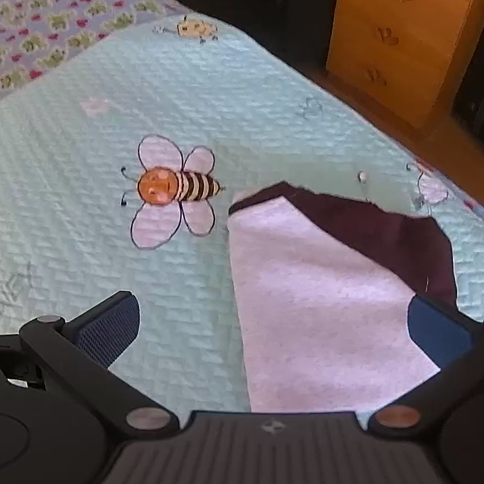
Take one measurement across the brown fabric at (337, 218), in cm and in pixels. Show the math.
Real span ≈ 21.8 cm
Edges: (264, 188), (452, 267)
Apparent span = √((452 - 264)² + (267 - 188)²) = 204 px
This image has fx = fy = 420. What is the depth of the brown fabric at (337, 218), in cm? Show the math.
Depth = focal length · real span / apparent span = 420 · 21.8 / 204 = 44.9 cm
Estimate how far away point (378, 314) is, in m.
0.426
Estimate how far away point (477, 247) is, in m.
0.477
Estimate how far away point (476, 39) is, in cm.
105.8
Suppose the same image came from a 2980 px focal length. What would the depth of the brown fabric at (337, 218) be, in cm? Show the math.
Depth = focal length · real span / apparent span = 2980 · 21.8 / 204 = 318.5 cm
